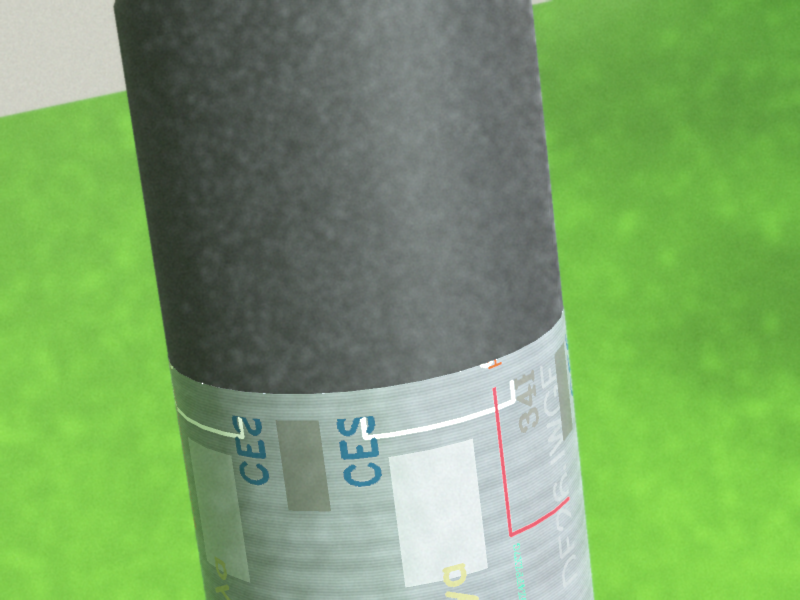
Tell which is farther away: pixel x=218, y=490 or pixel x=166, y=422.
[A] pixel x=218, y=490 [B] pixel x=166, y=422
[B]
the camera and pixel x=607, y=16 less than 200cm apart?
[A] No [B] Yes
[A]
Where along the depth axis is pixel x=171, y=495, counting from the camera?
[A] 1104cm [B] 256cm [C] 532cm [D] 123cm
[B]
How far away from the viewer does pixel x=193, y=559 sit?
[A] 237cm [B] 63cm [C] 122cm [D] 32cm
[A]
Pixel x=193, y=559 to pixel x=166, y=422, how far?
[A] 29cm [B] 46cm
[B]
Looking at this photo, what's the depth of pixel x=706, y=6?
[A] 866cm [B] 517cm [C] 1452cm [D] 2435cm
[B]
